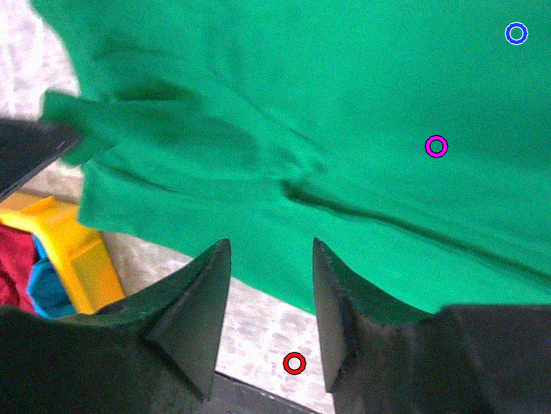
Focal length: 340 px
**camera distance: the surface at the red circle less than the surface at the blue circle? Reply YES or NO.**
NO

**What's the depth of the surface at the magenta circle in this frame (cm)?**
About 18.3 centimeters

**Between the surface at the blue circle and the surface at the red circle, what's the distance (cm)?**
About 31.8 centimeters

